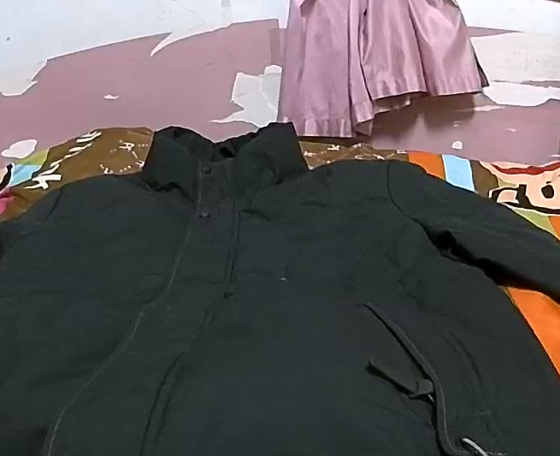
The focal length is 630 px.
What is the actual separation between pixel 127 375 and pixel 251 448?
0.118 meters

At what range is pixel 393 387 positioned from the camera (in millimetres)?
389

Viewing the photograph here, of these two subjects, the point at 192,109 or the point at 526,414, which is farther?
the point at 192,109

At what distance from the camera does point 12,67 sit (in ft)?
3.547

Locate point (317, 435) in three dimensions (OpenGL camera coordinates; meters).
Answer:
(0.024, -0.125, -0.340)

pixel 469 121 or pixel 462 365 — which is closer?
pixel 462 365

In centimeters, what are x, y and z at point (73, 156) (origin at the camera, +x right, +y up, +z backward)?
(-33.5, 12.9, -92.0)

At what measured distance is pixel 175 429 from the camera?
0.345 meters

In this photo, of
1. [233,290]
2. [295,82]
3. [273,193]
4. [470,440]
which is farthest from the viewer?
[295,82]

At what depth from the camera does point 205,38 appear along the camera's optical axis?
99.9 cm

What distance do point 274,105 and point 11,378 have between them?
0.729 metres

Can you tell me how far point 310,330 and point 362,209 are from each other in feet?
0.769

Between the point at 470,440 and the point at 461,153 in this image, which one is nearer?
the point at 470,440

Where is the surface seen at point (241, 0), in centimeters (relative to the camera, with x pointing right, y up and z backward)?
(-6.0, 40.4, -96.6)

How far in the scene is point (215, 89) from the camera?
102.8 centimetres

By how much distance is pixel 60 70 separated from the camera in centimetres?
106.7

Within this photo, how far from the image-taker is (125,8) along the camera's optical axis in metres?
1.004

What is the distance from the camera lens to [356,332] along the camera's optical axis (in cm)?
44.8

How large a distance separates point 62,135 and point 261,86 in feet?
1.362

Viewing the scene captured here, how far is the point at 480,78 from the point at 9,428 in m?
0.848

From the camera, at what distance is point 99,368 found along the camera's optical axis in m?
0.403

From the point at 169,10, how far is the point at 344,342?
0.780m

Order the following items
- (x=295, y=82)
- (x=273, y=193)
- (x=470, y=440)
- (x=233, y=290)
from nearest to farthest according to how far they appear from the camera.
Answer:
(x=470, y=440)
(x=233, y=290)
(x=273, y=193)
(x=295, y=82)
